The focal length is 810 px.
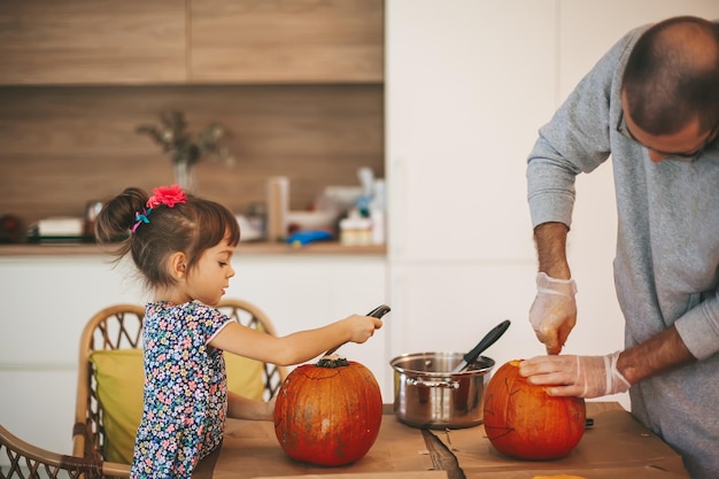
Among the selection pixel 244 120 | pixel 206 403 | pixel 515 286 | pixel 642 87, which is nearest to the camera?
pixel 642 87

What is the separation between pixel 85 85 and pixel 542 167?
2.48 metres

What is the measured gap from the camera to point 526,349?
301 cm

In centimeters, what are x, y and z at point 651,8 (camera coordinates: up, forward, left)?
(85, 299, -108)

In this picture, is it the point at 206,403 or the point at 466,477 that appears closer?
the point at 466,477

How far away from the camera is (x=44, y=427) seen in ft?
10.1

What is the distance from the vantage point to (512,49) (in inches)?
117

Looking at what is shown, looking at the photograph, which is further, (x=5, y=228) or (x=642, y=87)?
(x=5, y=228)

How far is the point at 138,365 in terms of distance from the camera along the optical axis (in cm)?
193

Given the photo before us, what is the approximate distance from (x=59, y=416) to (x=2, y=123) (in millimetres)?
1355

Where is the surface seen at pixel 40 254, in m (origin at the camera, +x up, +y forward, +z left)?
(-0.06, 3.04, 1.20)

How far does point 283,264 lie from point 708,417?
76.0 inches

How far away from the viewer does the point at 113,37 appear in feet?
10.5

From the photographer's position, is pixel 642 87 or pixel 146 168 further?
pixel 146 168

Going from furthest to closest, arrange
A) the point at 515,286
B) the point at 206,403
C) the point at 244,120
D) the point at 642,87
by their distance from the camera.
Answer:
the point at 244,120 → the point at 515,286 → the point at 206,403 → the point at 642,87

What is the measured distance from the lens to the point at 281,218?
10.7ft

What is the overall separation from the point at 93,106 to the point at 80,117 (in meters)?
0.08

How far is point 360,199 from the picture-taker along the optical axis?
3.31 meters

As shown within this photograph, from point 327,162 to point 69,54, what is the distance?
45.3 inches

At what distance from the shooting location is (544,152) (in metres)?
1.60

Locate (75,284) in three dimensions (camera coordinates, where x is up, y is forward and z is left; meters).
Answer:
(-0.17, 3.05, 1.07)

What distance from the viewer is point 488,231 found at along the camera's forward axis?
3006 millimetres

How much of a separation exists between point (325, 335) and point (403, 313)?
5.50 ft
